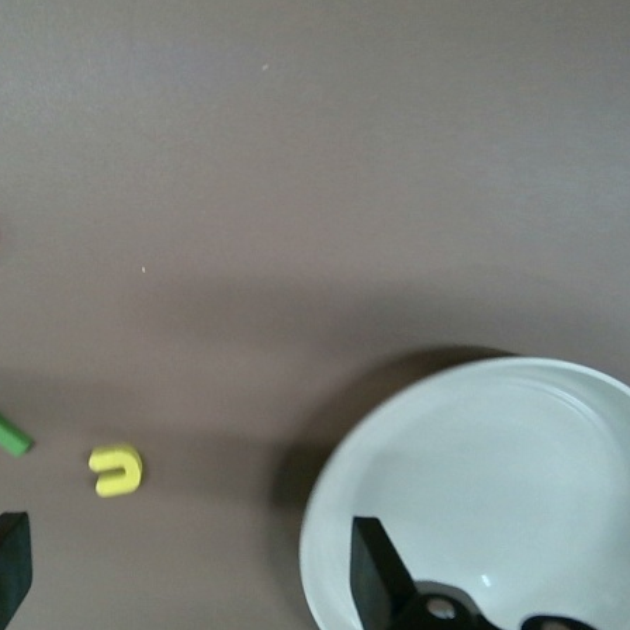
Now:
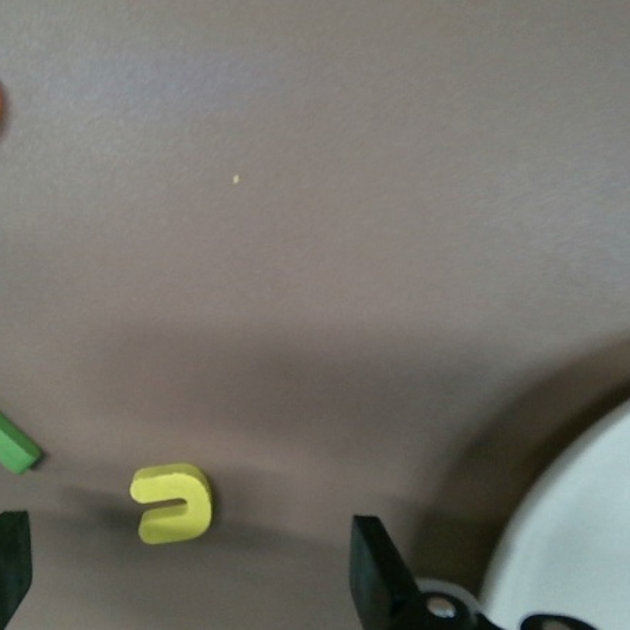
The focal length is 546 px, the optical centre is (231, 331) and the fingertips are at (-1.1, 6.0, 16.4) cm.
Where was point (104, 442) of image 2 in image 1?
[71, 432]
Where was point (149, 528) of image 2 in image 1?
[102, 486]
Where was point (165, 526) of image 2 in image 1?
[112, 485]
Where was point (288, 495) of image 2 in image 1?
[190, 458]
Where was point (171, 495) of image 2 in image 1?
[114, 465]
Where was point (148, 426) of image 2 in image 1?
[98, 421]
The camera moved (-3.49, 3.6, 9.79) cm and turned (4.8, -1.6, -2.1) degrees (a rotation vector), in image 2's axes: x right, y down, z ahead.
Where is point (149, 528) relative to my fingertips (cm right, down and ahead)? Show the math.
Same point in image 1: (102, 486)
Lens distortion: small
Corrected for the turn = (102, 486) rotated by (-4.8, 1.6, 2.1) degrees = (108, 531)
Disparity in x = 108 - 149 = -41 px
Pixels from centre = 108 - 231 = -123 px
Depth = (focal length * move right - pixels from centre * move ahead) / disparity = (546 * (-3.49) - (-123) * 9.79) / (-41) = (-1905.54 - (-1204.17)) / (-41) = -701.37 / (-41) = 17.1 cm
Right of the camera = (x - centre x) * depth / focal length = (149 - 231) * 17.1 / 546 = -2.6 cm
Down from the camera = (y - centre y) * depth / focal length = (528 - 331) * 17.1 / 546 = 6.2 cm
From the fingertips = (right, down, depth) - fingertips = (-2.6, 6.2, 17.1) - (-1.1, 6.0, 16.4) = (-1.5, 0.2, 0.7) cm
Between the fingers? maybe
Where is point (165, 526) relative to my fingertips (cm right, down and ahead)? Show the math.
Same point in image 1: (112, 485)
Lens distortion: small
Corrected for the turn = (112, 485) rotated by (-4.8, 1.6, 2.1) degrees = (118, 530)
Disparity in x = 118 - 165 = -47 px
Pixels from centre = 118 - 231 = -113 px
Depth = (focal length * move right - pixels from centre * move ahead) / disparity = (546 * (-3.49) - (-113) * 9.79) / (-47) = (-1905.54 - (-1106.27)) / (-47) = -799.27 / (-47) = 17.0 cm
Right of the camera = (x - centre x) * depth / focal length = (165 - 231) * 17.0 / 546 = -2.1 cm
Down from the camera = (y - centre y) * depth / focal length = (526 - 331) * 17.0 / 546 = 6.1 cm
From the fingertips = (right, down, depth) - fingertips = (-2.1, 6.1, 17.0) - (-1.1, 6.0, 16.4) = (-1.0, 0.1, 0.6) cm
Between the fingers? maybe
